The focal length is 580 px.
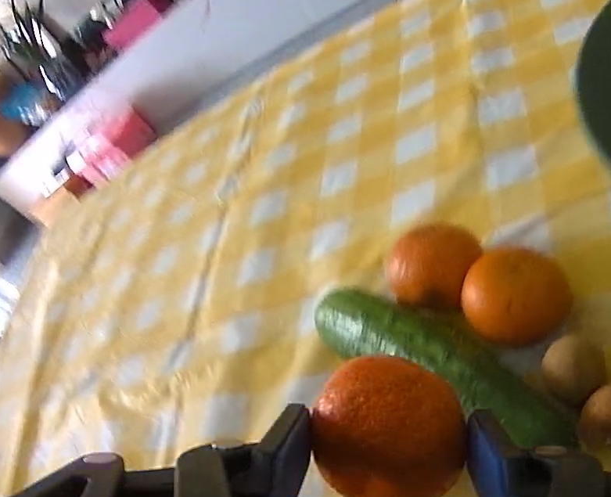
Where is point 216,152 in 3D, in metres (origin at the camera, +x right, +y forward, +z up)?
(-0.088, 0.566, 0.094)

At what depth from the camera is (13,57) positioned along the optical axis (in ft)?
7.089

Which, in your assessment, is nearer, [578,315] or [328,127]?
[578,315]

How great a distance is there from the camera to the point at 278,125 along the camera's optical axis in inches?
20.21

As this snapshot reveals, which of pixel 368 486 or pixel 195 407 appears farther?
pixel 195 407

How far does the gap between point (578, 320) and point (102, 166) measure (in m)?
2.044

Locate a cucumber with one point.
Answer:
(447, 367)

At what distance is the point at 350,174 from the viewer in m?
0.397

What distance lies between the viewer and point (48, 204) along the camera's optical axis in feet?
7.528

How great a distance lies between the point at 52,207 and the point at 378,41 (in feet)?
6.954

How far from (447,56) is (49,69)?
83.98 inches

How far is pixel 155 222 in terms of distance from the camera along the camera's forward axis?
56.2 cm

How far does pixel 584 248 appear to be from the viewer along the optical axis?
0.794 feet

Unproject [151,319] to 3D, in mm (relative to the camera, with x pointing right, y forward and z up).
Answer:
(-125, 458, -55)

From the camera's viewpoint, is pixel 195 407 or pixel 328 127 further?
pixel 328 127

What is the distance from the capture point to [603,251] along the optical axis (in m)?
0.235

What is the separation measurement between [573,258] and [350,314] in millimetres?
105

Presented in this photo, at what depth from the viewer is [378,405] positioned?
11.8cm
